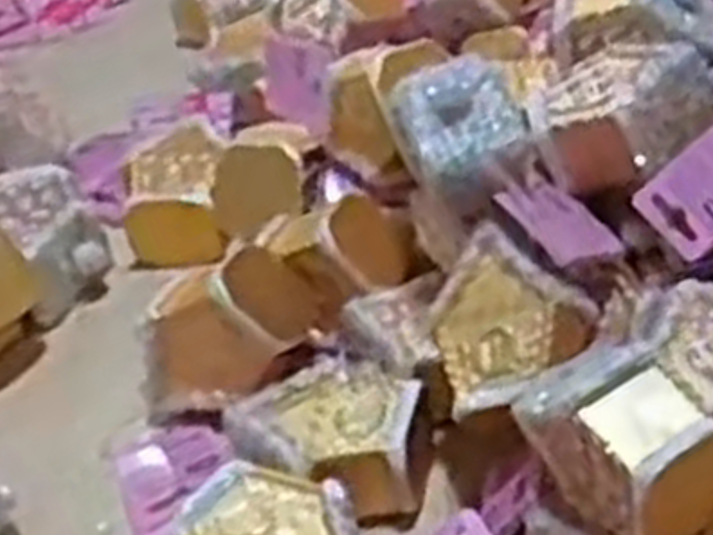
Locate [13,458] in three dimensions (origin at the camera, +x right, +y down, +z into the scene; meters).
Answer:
(-0.154, 0.087, 0.707)

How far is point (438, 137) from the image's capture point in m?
0.60

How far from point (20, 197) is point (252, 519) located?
0.931 ft

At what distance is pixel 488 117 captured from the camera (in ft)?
1.96

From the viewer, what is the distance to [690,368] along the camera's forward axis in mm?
554

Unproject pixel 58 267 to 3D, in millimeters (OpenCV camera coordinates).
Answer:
(-147, -2, 762)

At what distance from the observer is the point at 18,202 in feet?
2.61

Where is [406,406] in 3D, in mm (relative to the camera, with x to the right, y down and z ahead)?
(23, 60, 627)

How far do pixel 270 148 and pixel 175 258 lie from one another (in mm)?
88

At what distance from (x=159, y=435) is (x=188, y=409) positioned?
2.2 centimetres

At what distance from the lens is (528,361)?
0.59m

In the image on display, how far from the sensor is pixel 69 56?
0.99 metres

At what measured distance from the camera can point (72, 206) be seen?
30.36 inches

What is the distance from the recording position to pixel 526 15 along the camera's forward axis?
2.579 ft

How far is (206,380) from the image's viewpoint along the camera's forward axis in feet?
2.25
